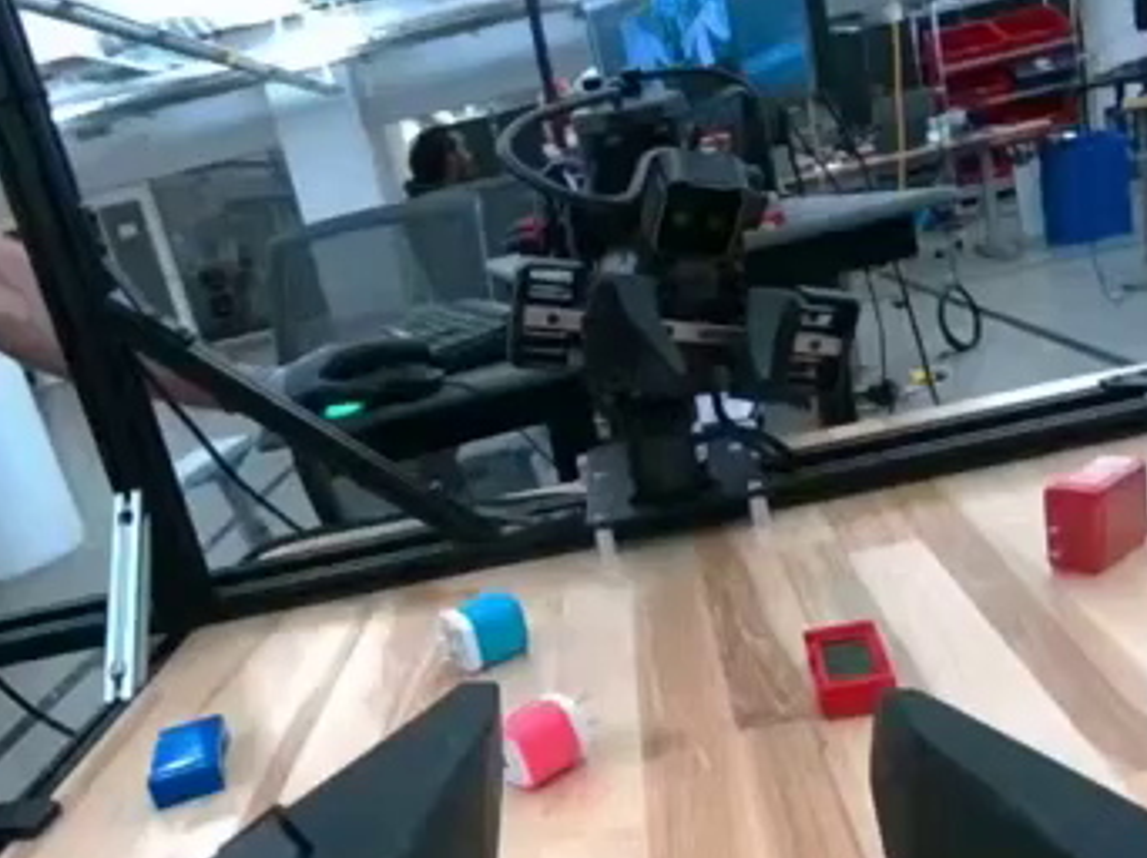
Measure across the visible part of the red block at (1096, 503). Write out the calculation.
True size ≈ 5.7 cm
Edge pixels: (1096, 460), (1096, 571)
Apparent size = 571 - 460 = 111 px
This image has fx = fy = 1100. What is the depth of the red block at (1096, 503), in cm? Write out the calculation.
Depth = focal length · true size / apparent size = 1100 · 5.7 / 111 = 56.5 cm
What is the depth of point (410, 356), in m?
1.234
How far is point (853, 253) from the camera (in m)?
1.204
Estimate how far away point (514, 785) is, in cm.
48.4
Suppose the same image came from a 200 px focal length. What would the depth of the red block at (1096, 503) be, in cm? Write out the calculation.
Depth = focal length · true size / apparent size = 200 · 5.7 / 111 = 10.3 cm
